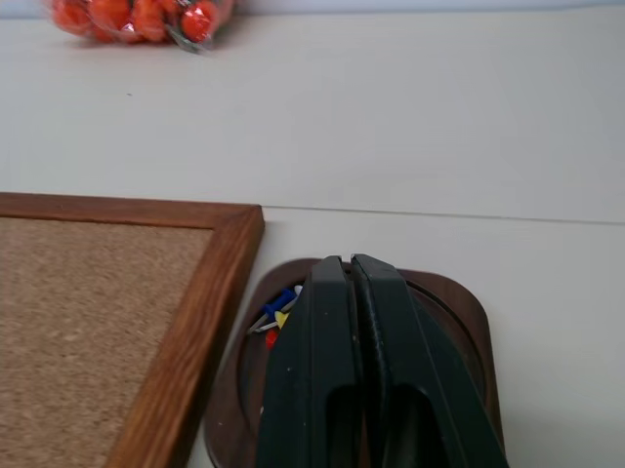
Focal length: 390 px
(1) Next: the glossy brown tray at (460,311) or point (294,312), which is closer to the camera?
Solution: point (294,312)
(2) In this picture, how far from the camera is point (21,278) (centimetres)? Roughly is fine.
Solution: about 17 centimetres
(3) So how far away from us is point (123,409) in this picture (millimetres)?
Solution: about 126 millimetres
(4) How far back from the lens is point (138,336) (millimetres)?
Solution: about 146 millimetres
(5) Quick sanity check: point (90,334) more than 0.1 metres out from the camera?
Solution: yes
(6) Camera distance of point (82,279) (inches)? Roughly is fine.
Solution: about 7 inches
